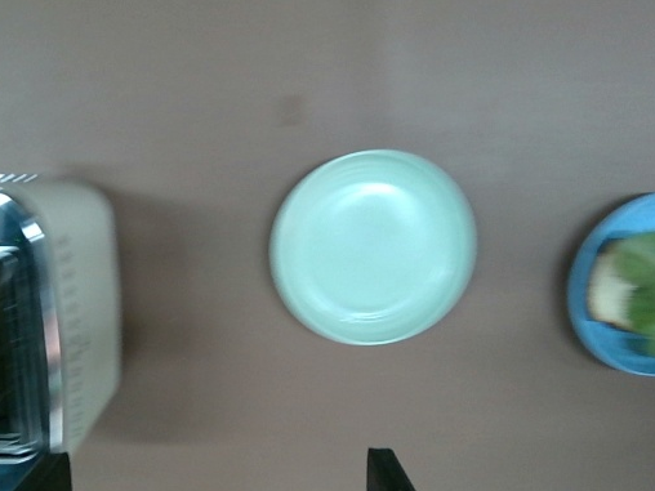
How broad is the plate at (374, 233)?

21.1 cm

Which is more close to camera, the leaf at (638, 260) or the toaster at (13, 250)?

the toaster

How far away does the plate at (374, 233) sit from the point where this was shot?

51.7 cm

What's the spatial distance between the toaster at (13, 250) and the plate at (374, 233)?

34.0 cm

